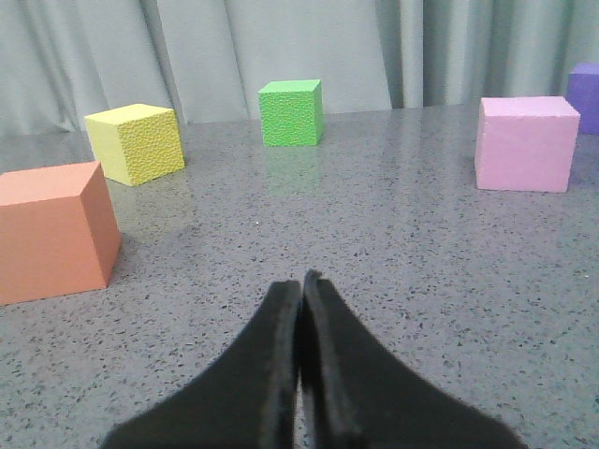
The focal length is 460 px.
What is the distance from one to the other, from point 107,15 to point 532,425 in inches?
23.63

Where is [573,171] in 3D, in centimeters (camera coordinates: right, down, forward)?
(22.6, -2.7, 38.3)

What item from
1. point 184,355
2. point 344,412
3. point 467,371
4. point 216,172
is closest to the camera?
point 344,412

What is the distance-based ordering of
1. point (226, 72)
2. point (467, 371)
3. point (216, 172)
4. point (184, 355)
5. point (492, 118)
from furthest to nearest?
1. point (226, 72)
2. point (216, 172)
3. point (492, 118)
4. point (184, 355)
5. point (467, 371)

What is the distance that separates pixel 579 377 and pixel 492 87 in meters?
0.538

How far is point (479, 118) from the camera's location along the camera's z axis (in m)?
0.380

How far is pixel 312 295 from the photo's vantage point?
0.109 metres

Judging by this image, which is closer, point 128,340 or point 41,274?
point 128,340

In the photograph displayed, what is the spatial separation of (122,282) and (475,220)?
23.7cm

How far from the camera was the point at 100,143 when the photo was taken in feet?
1.429

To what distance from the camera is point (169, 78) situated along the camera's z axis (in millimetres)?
615

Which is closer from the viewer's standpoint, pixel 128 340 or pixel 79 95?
pixel 128 340

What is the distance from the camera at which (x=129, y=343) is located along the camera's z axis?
23.1 cm

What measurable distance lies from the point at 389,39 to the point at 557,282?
44.2cm

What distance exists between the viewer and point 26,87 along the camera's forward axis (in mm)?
613

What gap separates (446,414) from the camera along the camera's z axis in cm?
6.2

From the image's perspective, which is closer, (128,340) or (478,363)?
(478,363)

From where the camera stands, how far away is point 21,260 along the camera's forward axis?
261mm

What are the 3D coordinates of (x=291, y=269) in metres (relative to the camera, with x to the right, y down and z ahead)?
(-0.005, 0.041, 0.281)

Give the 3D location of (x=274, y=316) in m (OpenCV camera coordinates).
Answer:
(-0.005, 0.024, 0.096)

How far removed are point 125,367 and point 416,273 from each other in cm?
16.2

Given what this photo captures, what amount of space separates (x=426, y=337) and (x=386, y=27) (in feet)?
1.584

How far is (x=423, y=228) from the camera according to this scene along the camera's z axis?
12.41 inches
